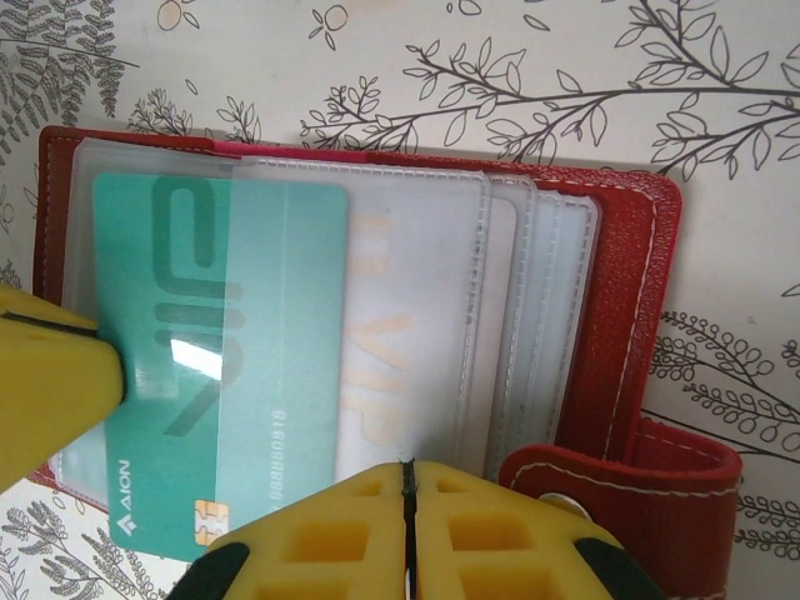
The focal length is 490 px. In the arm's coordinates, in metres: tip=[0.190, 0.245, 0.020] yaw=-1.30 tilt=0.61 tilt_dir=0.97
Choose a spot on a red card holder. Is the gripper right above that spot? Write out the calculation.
Red card holder: at (606, 444)
Spot straight below the gripper: (427, 470)
Gap right in the picture ≈ 0.035 m
Gap up in the picture ≈ 0.010 m
Picture right, in the arm's axes = (cos(yaw), sin(yaw)) = (cos(-1.30), sin(-1.30)) = (0.267, -0.964)
Picture up, in the arm's axes = (-sin(yaw), cos(yaw)) = (0.964, 0.267)
Move = gap right · picture right + gap up · picture up = 0.035 · (0.267, -0.964) + 0.010 · (0.964, 0.267) = (0.019, -0.031) m
Goal = tip + move = (0.190, 0.245) + (0.019, -0.031) = (0.209, 0.214) m
Length of the move = √(0.019² + (-0.031)²) = 0.036 m
Lined up (within 0.02 m)? 0.036 ≥ 0.02, so no
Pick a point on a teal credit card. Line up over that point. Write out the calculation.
Teal credit card: at (220, 271)
Spot straight below the gripper: (427, 470)
Gap right in the picture ≈ -0.035 m
Gap up in the picture ≈ 0.042 m
Picture right, in the arm's axes = (cos(yaw), sin(yaw)) = (cos(-1.30), sin(-1.30)) = (0.267, -0.964)
Picture up, in the arm's axes = (-sin(yaw), cos(yaw)) = (0.964, 0.267)
Move = gap right · picture right + gap up · picture up = -0.035 · (0.267, -0.964) + 0.042 · (0.964, 0.267) = (0.031, 0.045) m
Goal = tip + move = (0.190, 0.245) + (0.031, 0.045) = (0.221, 0.290) m
Length of the move = √(0.031² + 0.045²) = 0.055 m
Lined up before the move (within 0.02 m)? 0.055 ≥ 0.02, so no
